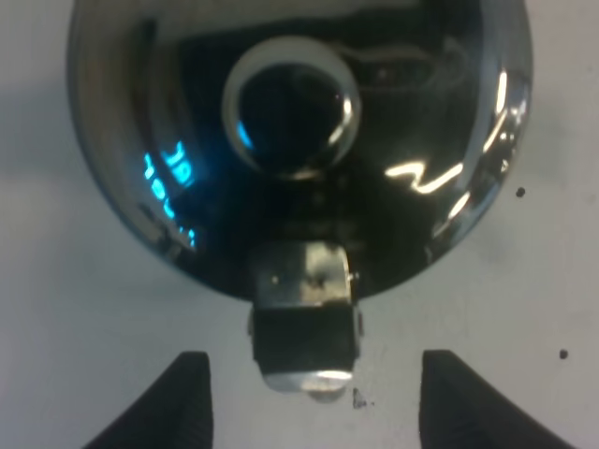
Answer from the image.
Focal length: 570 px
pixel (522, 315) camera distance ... 0.199 meters
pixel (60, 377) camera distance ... 0.204 meters
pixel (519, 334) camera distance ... 0.199 meters
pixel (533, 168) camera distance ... 0.197 meters
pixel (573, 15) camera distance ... 0.196 meters
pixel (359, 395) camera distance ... 0.200 meters
